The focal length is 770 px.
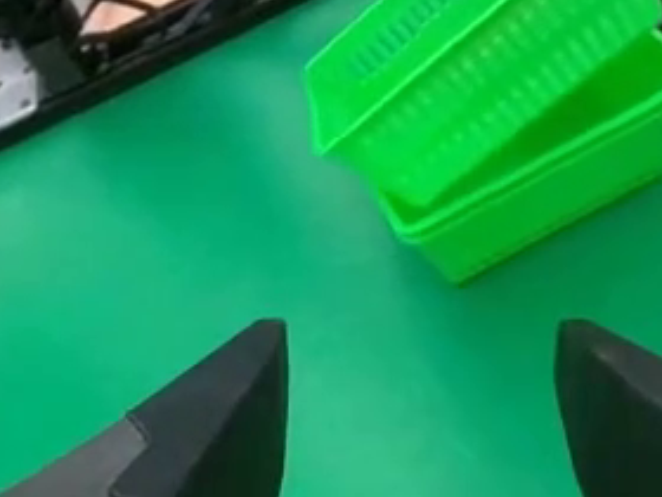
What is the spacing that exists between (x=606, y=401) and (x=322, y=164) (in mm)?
414

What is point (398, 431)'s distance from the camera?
1.172 ft

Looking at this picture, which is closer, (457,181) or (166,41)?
(457,181)

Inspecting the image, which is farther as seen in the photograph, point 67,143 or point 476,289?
point 67,143

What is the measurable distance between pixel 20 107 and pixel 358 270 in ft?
1.22

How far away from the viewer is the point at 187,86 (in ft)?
2.00

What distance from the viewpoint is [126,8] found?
72.4 centimetres

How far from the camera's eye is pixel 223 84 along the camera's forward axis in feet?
1.95

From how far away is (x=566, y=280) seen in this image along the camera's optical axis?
375 millimetres

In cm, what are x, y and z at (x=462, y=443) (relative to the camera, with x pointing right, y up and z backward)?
(5.9, -8.7, -34.2)

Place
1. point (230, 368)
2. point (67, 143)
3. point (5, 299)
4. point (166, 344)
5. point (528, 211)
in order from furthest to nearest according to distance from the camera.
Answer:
1. point (67, 143)
2. point (5, 299)
3. point (166, 344)
4. point (528, 211)
5. point (230, 368)

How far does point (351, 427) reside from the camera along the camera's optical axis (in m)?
0.37

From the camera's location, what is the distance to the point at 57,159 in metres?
0.61

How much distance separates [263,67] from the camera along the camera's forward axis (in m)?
0.59

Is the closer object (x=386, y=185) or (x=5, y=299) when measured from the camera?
(x=386, y=185)

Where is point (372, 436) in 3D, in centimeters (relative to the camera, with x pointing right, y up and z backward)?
(2.0, -8.8, -36.0)

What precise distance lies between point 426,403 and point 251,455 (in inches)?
11.21

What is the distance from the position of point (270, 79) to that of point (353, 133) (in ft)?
0.80

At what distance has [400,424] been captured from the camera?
35.9 centimetres

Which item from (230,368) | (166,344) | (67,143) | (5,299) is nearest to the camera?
(230,368)

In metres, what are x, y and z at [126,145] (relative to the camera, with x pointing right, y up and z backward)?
(-0.156, 0.079, -0.589)

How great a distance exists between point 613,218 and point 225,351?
33.3 centimetres

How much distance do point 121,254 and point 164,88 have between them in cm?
17.8
